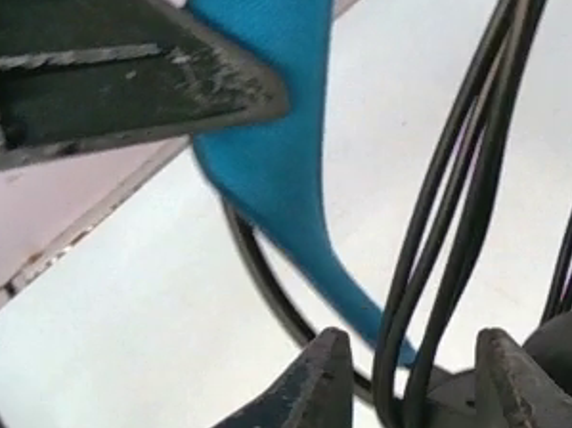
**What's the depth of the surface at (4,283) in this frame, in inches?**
Roughly 29.2 in.

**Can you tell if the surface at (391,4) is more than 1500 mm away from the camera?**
No.

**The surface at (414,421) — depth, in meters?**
Roughly 0.190 m.

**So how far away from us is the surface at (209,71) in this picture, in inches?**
Roughly 9.2 in.

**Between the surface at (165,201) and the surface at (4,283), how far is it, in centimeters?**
Roughly 16.7 cm.

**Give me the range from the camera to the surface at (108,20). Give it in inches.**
Roughly 8.7 in.

